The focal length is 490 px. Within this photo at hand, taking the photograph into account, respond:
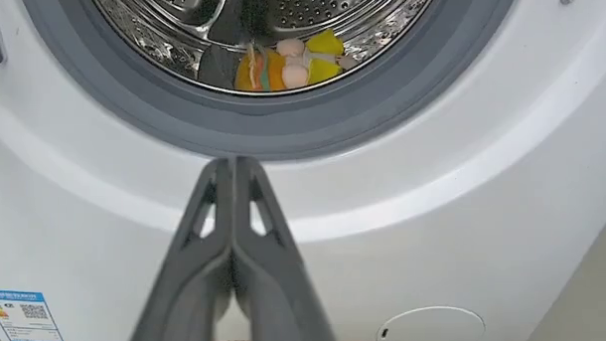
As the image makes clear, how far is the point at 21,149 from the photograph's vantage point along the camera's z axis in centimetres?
37.6

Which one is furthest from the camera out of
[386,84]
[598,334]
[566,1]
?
[598,334]

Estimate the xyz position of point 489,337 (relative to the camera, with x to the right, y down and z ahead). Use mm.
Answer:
(201, 184, 569)

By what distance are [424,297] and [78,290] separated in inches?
14.07

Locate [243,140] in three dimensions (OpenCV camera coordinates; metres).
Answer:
(-0.051, -0.025, 0.401)

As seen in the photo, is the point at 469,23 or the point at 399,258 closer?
the point at 469,23

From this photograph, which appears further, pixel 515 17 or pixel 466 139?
pixel 466 139

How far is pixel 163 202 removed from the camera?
438 millimetres

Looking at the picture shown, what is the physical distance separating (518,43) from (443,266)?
0.221 metres

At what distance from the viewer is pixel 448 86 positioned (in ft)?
1.248

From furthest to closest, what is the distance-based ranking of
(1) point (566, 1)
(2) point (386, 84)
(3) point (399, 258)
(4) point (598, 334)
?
(4) point (598, 334)
(3) point (399, 258)
(2) point (386, 84)
(1) point (566, 1)

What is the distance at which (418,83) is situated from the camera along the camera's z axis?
373mm

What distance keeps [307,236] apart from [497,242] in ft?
0.559

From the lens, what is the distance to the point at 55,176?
1.294ft

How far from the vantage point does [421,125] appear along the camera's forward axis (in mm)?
400

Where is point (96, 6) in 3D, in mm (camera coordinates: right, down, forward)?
(-171, -135, 375)

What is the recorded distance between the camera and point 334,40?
1.997 feet

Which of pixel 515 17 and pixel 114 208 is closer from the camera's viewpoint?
pixel 515 17

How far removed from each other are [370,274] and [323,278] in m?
0.045

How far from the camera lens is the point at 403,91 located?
0.378 meters

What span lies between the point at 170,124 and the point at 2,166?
0.148 meters

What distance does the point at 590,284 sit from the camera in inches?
29.46

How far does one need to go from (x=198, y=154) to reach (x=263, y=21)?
30.7 cm
